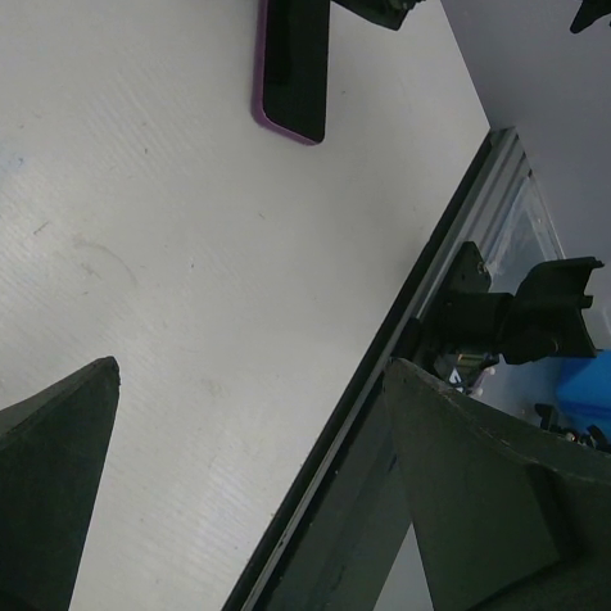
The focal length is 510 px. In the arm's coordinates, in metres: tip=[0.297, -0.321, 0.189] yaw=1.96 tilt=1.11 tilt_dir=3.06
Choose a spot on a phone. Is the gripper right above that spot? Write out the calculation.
Phone: at (294, 21)
Going straight down, the gripper lands at: (45, 352)
Gap right in the image ≈ 0.180 m
Gap up in the image ≈ 0.254 m
Image right, in the arm's axes = (cos(yaw), sin(yaw)) = (cos(1.96), sin(1.96)) = (-0.379, 0.925)
Image up, in the arm's axes = (-sin(yaw), cos(yaw)) = (-0.925, -0.379)
Move = gap right * image right + gap up * image up = 0.180 * (-0.379, 0.925) + 0.254 * (-0.925, -0.379) = (-0.303, 0.070) m
Goal = tip + move = (0.297, -0.321) + (-0.303, 0.070) = (-0.006, -0.251) m
Length of the move = sqrt((-0.303)^2 + 0.070^2) = 0.311 m
Lined up (within 0.02 m)? 0.311 >= 0.02, so no
